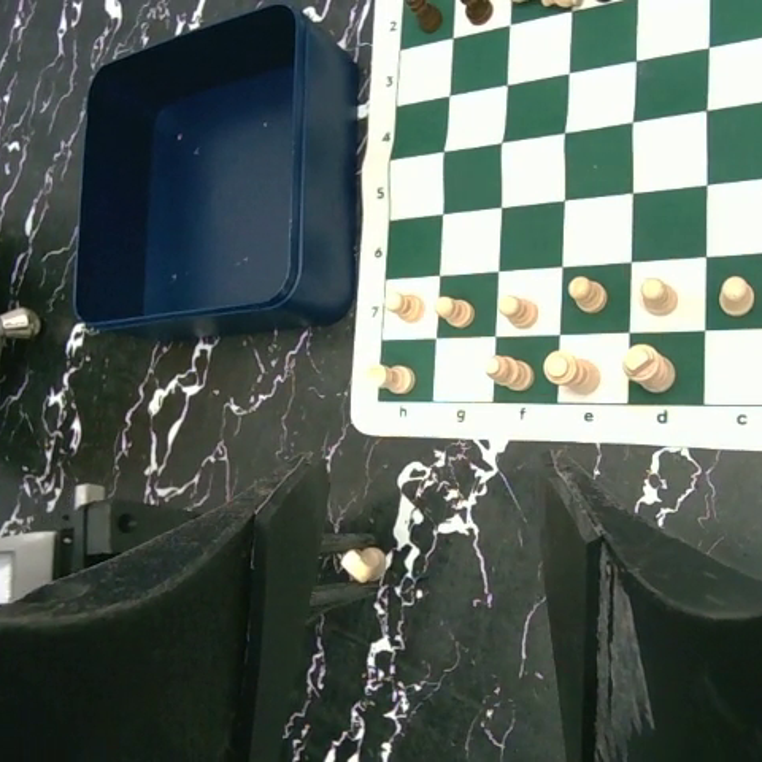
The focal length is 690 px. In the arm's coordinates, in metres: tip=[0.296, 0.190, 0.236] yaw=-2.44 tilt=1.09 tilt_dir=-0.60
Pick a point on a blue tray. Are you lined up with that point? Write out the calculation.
Blue tray: pixel (221, 142)
Spot straight below the gripper: (639, 481)
Error right in the image ≈ -0.279 m
Error up in the image ≈ 0.243 m
Image right, in the arm's axes = (cos(yaw), sin(yaw)) = (cos(-2.44), sin(-2.44)) = (-0.764, -0.645)
Image up, in the arm's axes = (-sin(yaw), cos(yaw)) = (0.645, -0.764)
Move = error right × image right + error up × image up = -0.279 × (-0.764, -0.645) + 0.243 × (0.645, -0.764) = (0.370, -0.006) m
Goal = tip + move = (0.296, 0.190) + (0.370, -0.006) = (0.666, 0.184) m
Distance to move = √(0.370² + (-0.006)²) = 0.370 m
Lined up (within 0.02 m)? 0.370 ≥ 0.02, so no
